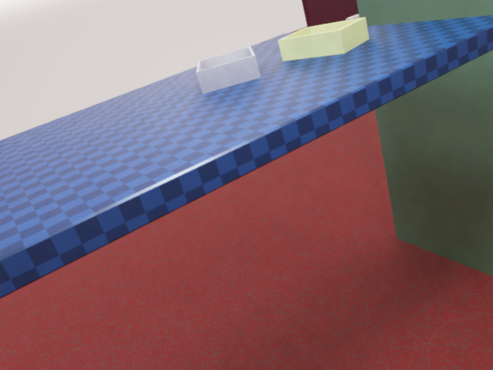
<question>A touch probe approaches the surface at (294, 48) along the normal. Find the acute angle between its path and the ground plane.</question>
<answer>About 0 degrees</answer>
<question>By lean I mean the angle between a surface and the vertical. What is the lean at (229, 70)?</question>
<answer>About 0 degrees</answer>
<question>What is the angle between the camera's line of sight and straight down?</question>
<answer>About 67 degrees</answer>
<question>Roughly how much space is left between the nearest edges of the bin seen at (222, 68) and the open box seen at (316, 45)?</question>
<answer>About 42 millimeters</answer>
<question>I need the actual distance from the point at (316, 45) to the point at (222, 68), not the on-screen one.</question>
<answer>About 144 millimeters</answer>
